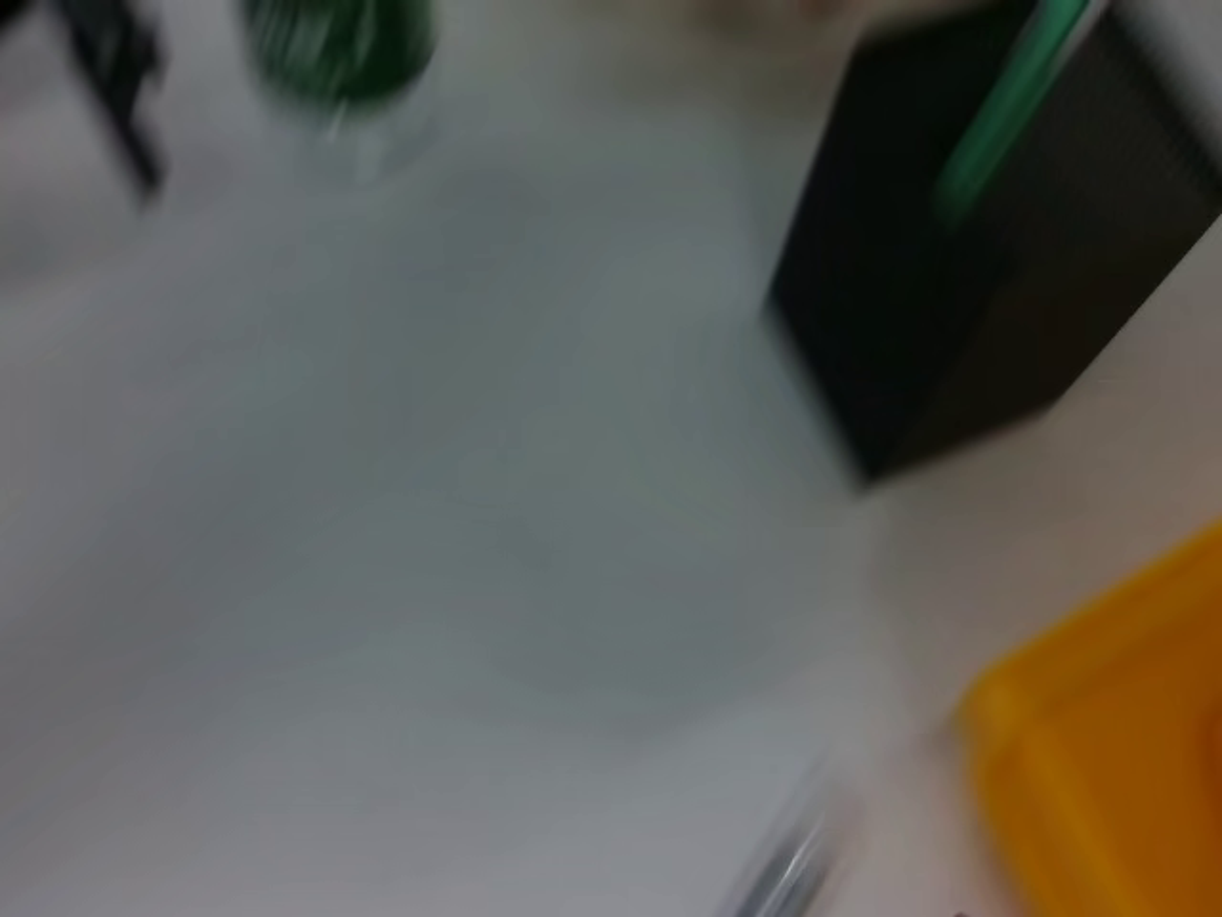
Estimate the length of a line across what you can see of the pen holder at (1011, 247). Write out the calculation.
Real size ≈ 12.7 cm
Edges: (775, 319), (1178, 104)
Apparent size = sqrt((1178 - 775)^2 + (319 - 104)^2) = 457 px
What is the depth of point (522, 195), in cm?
37.9
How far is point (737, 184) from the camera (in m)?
0.39
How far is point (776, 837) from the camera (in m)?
0.31
